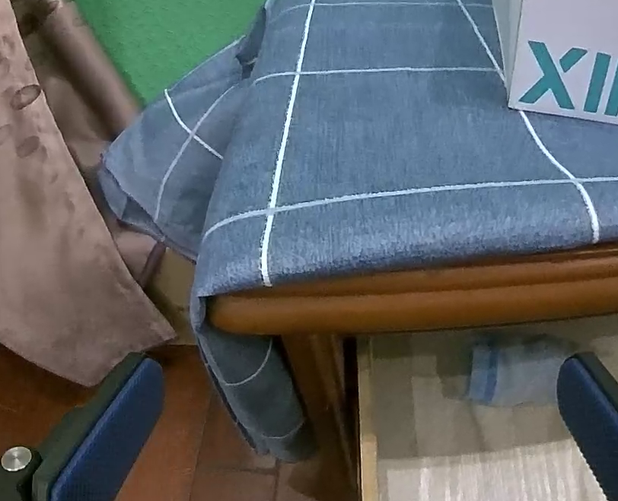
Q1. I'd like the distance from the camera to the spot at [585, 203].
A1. About 16 centimeters.

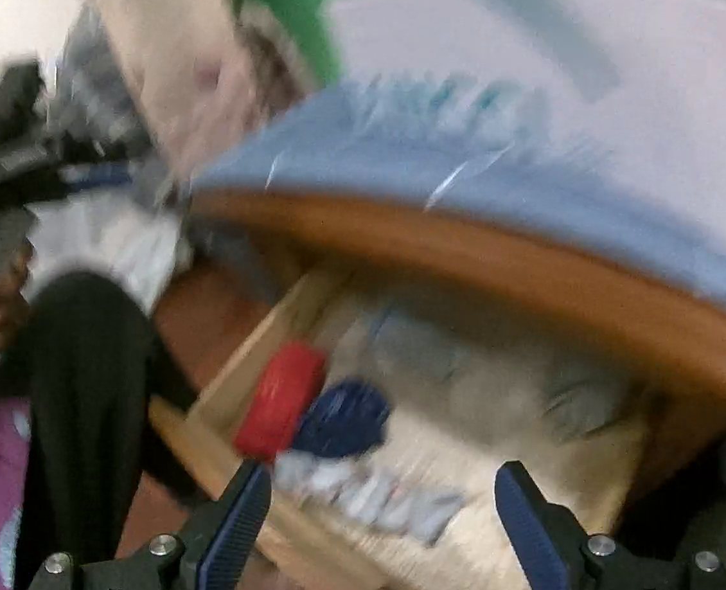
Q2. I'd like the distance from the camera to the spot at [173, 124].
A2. About 72 centimeters.

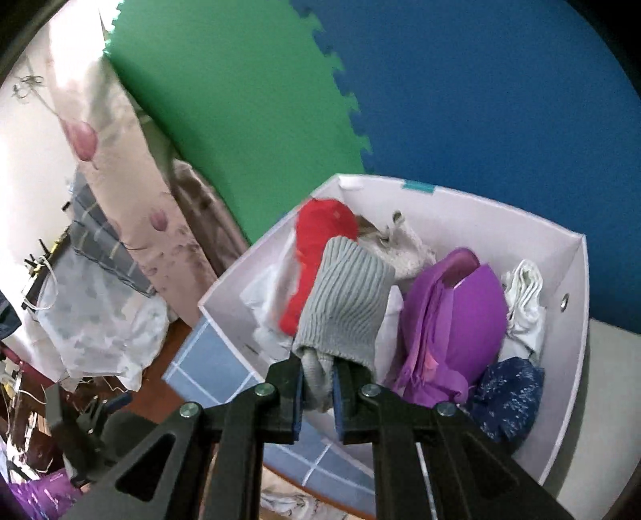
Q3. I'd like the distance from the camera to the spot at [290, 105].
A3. About 34 centimeters.

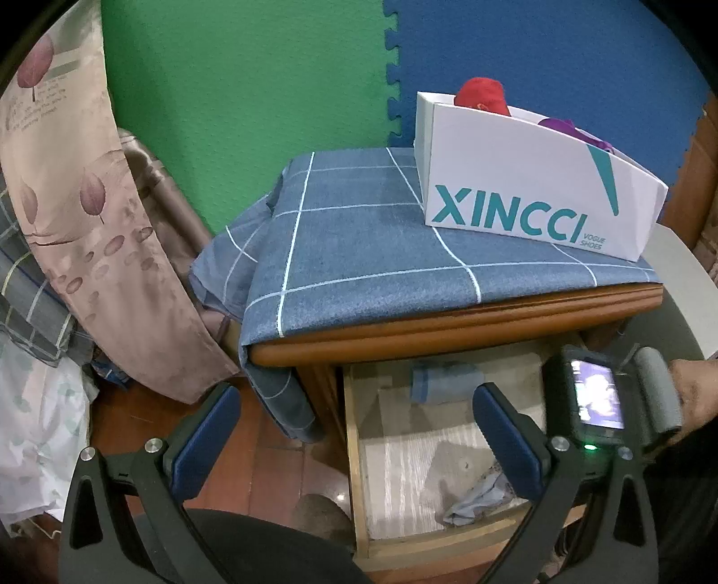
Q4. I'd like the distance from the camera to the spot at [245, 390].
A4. About 65 centimeters.

